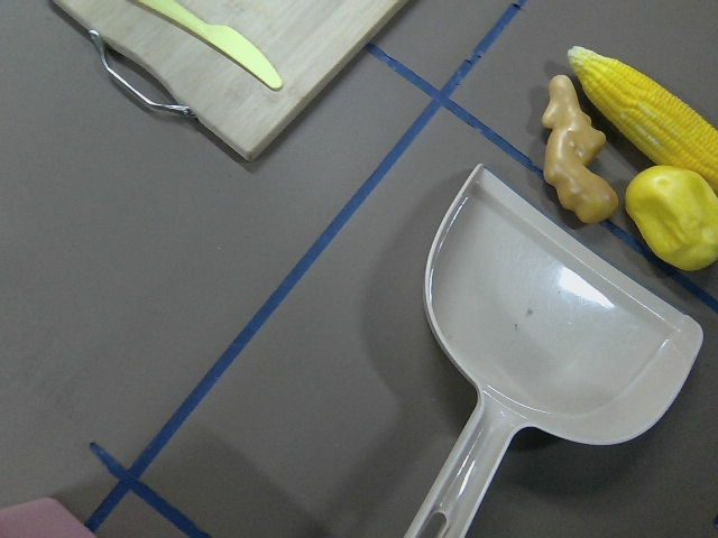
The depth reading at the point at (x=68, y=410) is 386 millimeters.
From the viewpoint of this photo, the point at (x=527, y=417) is 369 millimeters away.
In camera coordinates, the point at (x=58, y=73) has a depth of 436 millimeters.
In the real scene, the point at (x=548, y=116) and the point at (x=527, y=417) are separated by 259 millimeters, point to point.
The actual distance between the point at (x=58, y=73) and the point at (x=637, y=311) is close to 527 millimeters.
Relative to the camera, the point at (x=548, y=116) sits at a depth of 456 millimeters.
